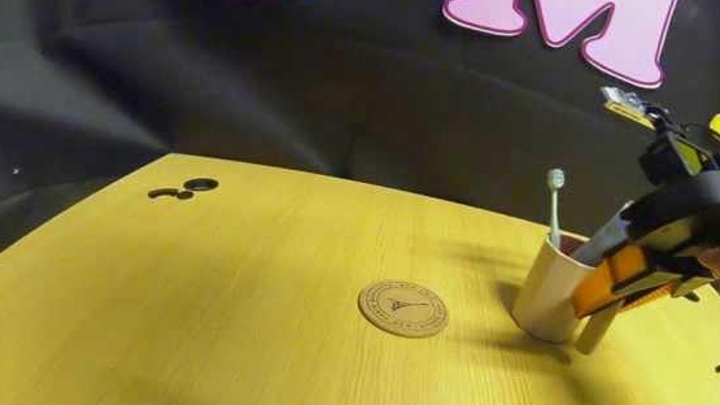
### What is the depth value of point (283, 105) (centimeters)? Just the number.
65.6

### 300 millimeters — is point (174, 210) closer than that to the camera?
No.

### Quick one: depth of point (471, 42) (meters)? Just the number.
0.552

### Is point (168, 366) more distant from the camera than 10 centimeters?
Yes.

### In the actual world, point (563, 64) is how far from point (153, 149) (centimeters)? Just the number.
68.9

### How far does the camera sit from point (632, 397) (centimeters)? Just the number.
29.9

